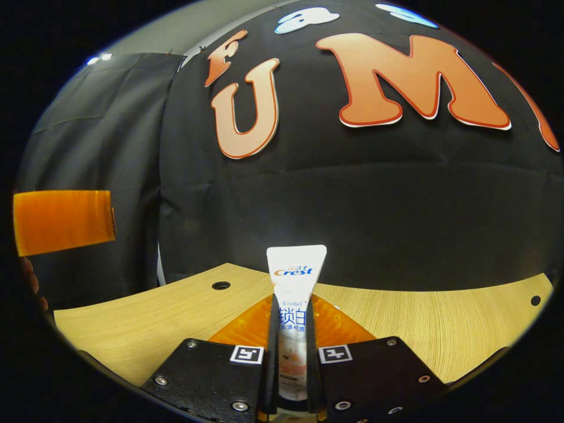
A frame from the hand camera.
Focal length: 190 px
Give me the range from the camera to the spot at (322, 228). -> 387 mm
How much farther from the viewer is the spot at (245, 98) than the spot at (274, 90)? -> 58 mm
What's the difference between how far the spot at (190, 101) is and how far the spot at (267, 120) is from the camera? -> 145 mm
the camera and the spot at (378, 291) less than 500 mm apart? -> yes
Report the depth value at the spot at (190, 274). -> 585 mm
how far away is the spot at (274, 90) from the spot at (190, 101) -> 402 mm
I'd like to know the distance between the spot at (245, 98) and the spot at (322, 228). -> 420 mm
